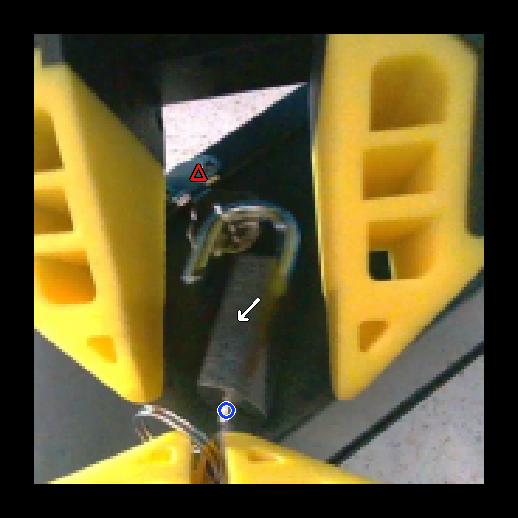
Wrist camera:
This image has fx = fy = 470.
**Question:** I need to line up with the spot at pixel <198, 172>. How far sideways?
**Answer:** left 0.3cm

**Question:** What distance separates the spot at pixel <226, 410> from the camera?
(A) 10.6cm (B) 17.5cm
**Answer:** A

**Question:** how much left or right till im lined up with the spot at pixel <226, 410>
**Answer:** right 0.4cm

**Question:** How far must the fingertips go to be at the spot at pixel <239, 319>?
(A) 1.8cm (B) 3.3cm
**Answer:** B

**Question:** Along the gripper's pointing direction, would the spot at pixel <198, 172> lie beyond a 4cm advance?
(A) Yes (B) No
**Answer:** A

